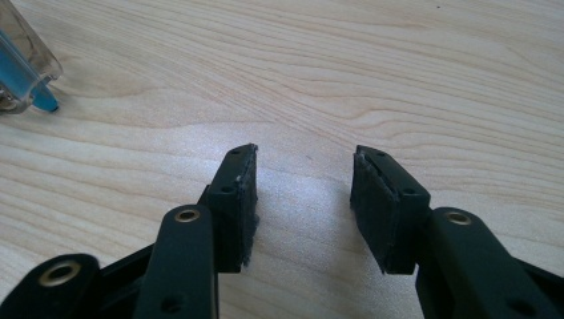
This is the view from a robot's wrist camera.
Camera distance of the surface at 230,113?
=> About 13 centimetres
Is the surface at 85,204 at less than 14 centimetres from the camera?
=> Yes
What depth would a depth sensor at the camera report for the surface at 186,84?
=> About 14 centimetres
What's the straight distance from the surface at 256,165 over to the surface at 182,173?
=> About 3 centimetres
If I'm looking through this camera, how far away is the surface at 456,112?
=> About 13 centimetres
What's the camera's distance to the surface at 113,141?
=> About 12 centimetres
